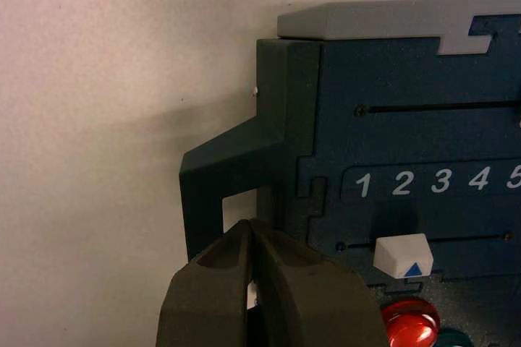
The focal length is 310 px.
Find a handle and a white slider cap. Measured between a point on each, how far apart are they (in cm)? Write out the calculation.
Handle: pixel (214, 181), depth ≈ 11.5 cm
White slider cap: pixel (403, 256), depth ≈ 10.9 cm
Offset across the image ≈ 7.1 cm
Depth offset = 11.5 - 10.9 = 0.6 cm
Total distance = √(offset across the image² + depth offset²) = √(7.1² + 0.6²) = 7.1 cm
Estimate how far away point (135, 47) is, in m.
0.142
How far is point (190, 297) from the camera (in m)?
0.072
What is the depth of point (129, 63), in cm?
14.5
